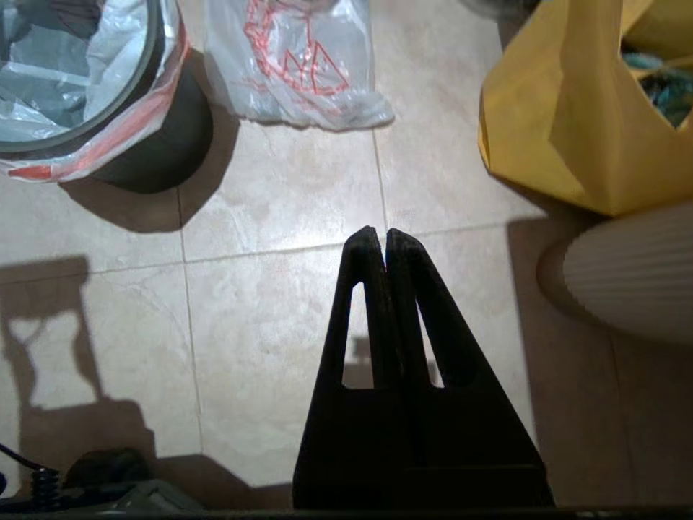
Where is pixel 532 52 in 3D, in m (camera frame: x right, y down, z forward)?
(0.216, -0.241, 0.538)

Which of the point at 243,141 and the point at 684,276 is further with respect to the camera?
the point at 243,141

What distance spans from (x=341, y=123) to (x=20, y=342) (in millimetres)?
572

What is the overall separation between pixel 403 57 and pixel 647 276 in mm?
465

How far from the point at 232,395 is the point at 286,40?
0.495 metres

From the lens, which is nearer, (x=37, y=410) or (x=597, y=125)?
(x=597, y=125)

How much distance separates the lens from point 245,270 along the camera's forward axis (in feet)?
2.261

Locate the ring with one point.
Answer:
(28,144)

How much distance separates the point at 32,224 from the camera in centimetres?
70.0

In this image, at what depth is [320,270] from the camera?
27.08 inches

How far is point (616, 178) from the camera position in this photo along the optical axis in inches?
19.98

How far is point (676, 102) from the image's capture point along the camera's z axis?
496 mm

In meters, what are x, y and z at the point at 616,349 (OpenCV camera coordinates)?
(0.394, 0.132, 0.676)

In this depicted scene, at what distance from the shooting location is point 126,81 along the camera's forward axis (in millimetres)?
433

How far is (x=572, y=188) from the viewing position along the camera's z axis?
57.8 cm

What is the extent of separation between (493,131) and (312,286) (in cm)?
33.6

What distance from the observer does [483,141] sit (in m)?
0.686

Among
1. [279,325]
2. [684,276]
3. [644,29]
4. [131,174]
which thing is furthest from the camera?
[279,325]
